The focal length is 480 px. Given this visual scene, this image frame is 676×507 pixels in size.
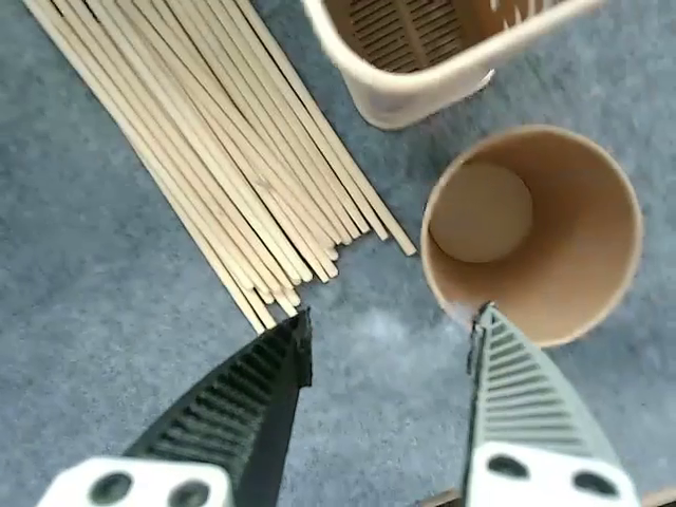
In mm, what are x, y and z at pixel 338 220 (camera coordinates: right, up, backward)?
(0, 17, -251)

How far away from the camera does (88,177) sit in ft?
0.864

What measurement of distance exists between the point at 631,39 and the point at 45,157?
305mm

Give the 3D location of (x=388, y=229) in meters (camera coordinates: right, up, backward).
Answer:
(0.026, 0.012, -0.252)

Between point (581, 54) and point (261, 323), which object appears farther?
point (261, 323)

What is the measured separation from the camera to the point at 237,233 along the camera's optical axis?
0.848ft

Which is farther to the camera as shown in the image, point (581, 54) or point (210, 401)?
point (581, 54)

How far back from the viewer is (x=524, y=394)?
3.67 inches

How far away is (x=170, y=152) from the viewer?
25.5 centimetres

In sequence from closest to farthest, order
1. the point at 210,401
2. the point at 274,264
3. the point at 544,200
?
the point at 210,401 < the point at 544,200 < the point at 274,264

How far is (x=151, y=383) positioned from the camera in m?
0.283

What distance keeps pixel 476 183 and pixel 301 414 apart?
162 mm

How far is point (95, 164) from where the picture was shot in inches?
10.30

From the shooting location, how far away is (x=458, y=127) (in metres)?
0.238

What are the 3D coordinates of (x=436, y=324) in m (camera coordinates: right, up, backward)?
(0.053, -0.039, -0.258)

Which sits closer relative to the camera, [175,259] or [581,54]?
[581,54]

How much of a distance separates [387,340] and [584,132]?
0.145 meters

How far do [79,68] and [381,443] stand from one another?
0.263 m

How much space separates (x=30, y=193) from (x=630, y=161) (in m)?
0.318

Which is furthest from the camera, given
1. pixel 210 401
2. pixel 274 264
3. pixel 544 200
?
pixel 274 264

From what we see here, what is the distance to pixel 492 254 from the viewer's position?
0.246m

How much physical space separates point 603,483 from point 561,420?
1.4 cm

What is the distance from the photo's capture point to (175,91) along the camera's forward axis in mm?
249
